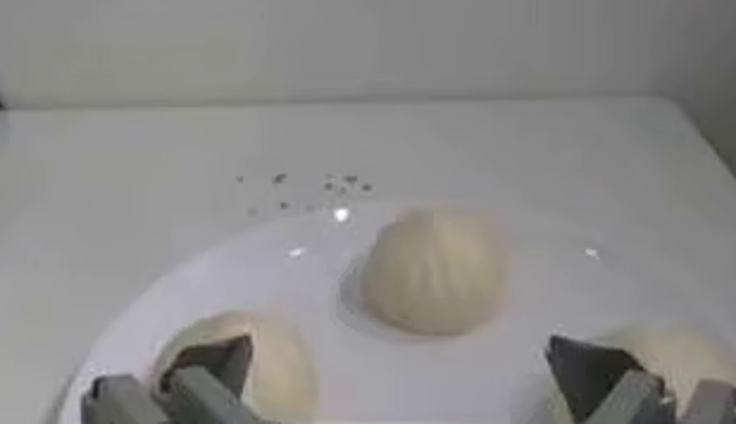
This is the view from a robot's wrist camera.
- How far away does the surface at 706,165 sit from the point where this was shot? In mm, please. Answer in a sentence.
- The camera sees the surface at 706,165 at a depth of 578 millimetres.
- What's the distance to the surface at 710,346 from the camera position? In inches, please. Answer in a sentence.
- Measured from the camera, the surface at 710,346 is 13.9 inches away.
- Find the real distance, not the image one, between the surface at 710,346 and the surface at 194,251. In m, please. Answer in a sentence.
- The segment joining the surface at 710,346 and the surface at 194,251 has a length of 0.319 metres.
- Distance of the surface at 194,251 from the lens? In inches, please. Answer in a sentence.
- The distance between the lens and the surface at 194,251 is 20.6 inches.
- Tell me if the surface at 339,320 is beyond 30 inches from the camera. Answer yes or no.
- No
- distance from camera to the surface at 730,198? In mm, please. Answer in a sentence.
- The range from the camera to the surface at 730,198 is 535 millimetres.
